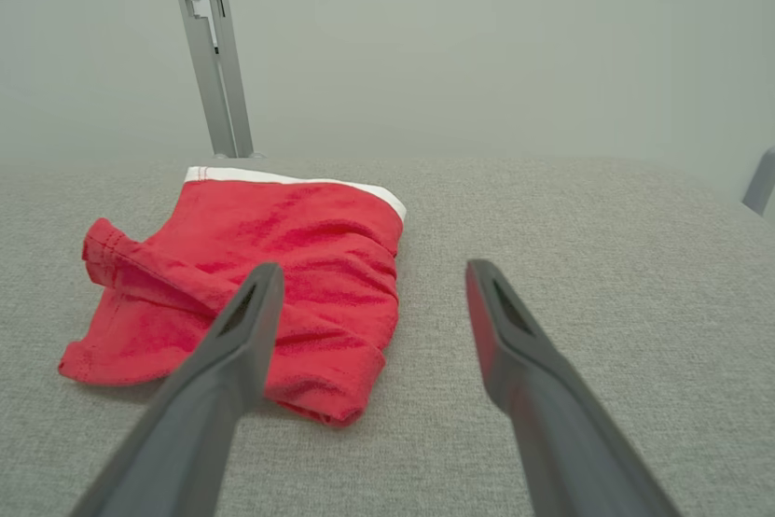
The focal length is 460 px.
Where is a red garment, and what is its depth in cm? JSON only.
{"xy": [322, 227], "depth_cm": 28.2}
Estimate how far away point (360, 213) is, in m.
0.291
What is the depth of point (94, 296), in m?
0.291
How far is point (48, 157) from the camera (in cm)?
86.5
